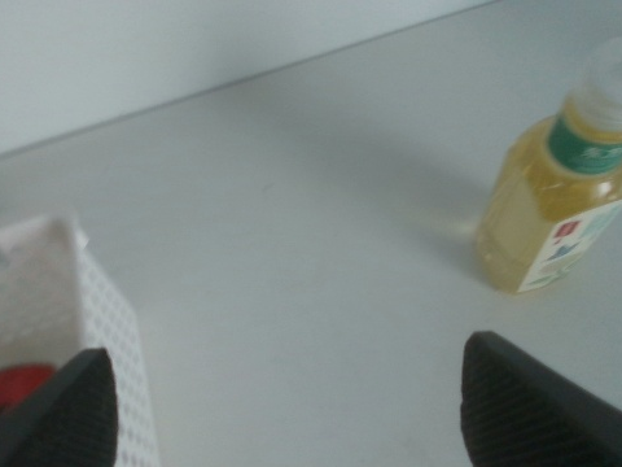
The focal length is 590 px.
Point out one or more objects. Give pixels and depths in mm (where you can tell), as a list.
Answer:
- pale-yellow tea bottle (561, 182): 317 mm
- red can (8, 388)
- white perforated dustbin (106, 305): 375 mm

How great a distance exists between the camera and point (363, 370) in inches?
16.80

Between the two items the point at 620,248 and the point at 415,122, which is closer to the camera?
the point at 620,248

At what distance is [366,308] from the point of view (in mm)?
448

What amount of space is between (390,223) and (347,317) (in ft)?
0.282

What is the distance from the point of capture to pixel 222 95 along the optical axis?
564 millimetres

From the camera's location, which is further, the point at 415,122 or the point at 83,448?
the point at 415,122

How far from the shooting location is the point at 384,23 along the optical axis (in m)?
0.558

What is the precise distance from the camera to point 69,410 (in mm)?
92

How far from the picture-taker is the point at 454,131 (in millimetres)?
510

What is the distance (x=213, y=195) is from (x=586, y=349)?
31.4cm

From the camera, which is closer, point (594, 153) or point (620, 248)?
point (594, 153)

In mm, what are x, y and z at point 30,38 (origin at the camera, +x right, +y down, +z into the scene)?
(-218, -152, 449)

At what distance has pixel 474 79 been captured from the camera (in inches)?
20.92

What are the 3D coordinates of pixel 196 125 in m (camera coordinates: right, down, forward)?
(-0.109, -0.103, 0.552)

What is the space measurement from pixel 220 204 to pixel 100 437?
41.1 centimetres

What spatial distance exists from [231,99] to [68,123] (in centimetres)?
15.5

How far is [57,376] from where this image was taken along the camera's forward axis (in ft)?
0.324
